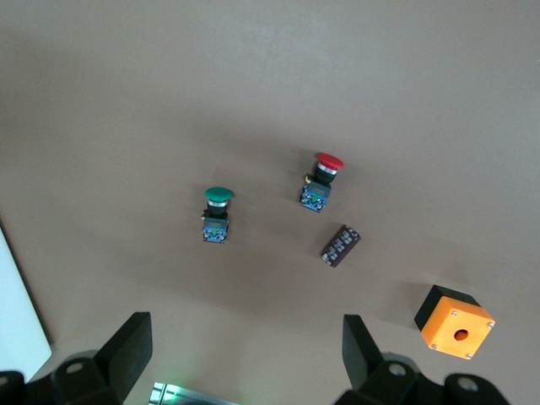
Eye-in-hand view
how much do we shift the wrist sideways to center the fingers on the red button seen at (329,160)
I need it in inches. The left/right displacement of the red button seen at (329,160) relative to the tool tip is 3.6 inches right.
What is the two-direction offset between the gripper axis and the green button seen at (218,194), in inches? Pointing the fingers straight at the green button seen at (218,194) calls for a shift of 2.5 inches left and 1.5 inches up.
Along the line the hand is pointing, how far ahead of the fingertips does the red button seen at (329,160) lie, in inches? Projected onto the approach axis, the distance from the fingertips to the red button seen at (329,160) comes to 11.6 inches.
depth of the green button seen at (218,194)
I need it in inches. Seen from the camera, the green button seen at (218,194) lies at a depth of 18.6 inches.
Which vertical way does the arm shift, in its camera's picture, to aim straight at the red button seen at (329,160)? In the camera picture, the vertical way to aim at the red button seen at (329,160) is up.
